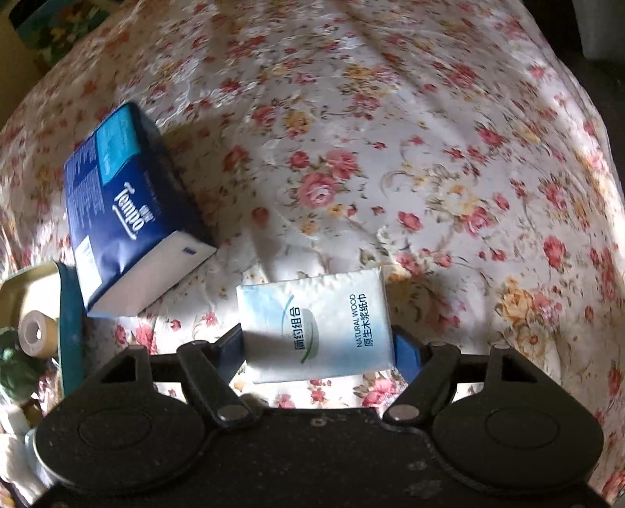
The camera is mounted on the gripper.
which farther the spot at [434, 48] or the floral cloth at [391, 156] ... The spot at [434, 48].
lens-to-tissue pack at [316, 332] distance ... 11.5 centimetres.
camera-to-spot at [450, 355] distance ... 8.2 centimetres.
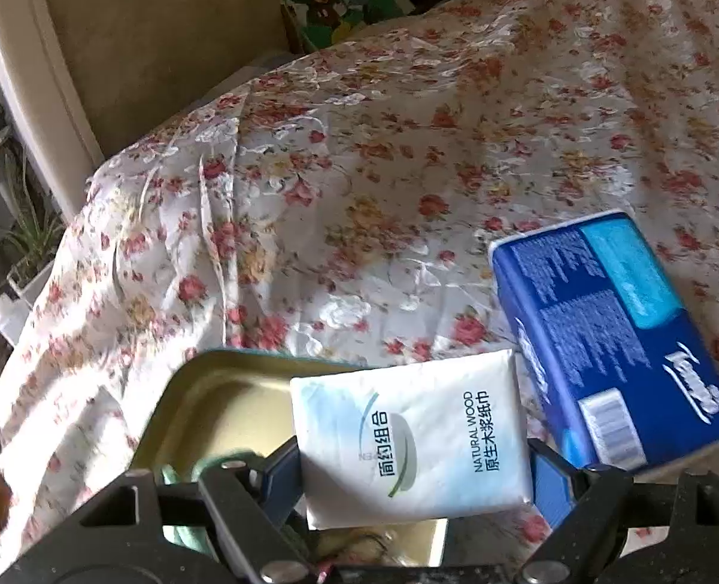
which farther the blue tissue pack at [616, 335] or the floral sheet at [406, 150] ... The floral sheet.
lens-to-white tissue pack at [412, 437] distance ... 11.4 centimetres.
camera-to-spot at [394, 227] distance ... 35.0 centimetres.
